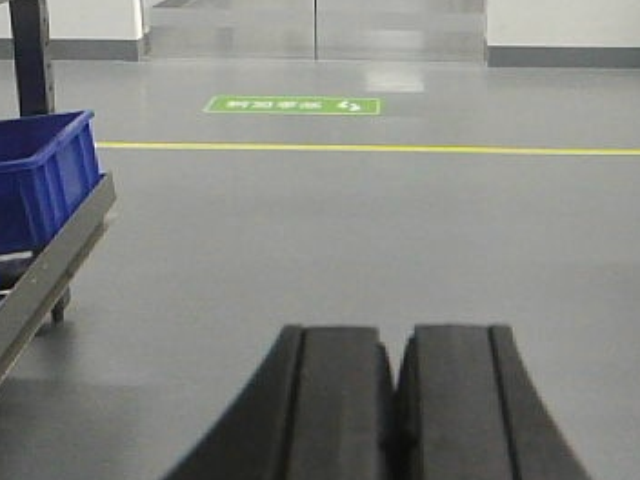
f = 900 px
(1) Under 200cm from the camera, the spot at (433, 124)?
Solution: no
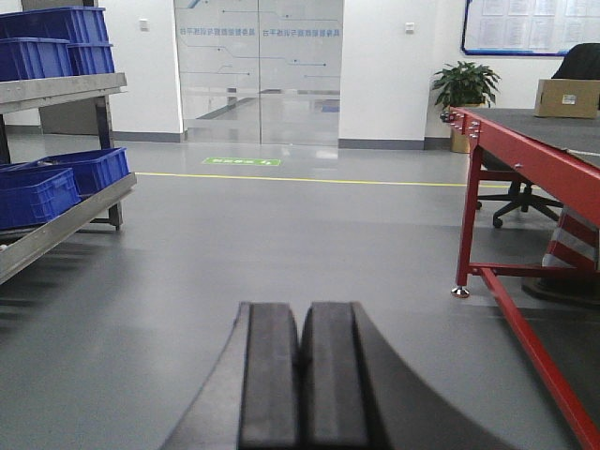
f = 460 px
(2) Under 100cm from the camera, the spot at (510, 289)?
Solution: no
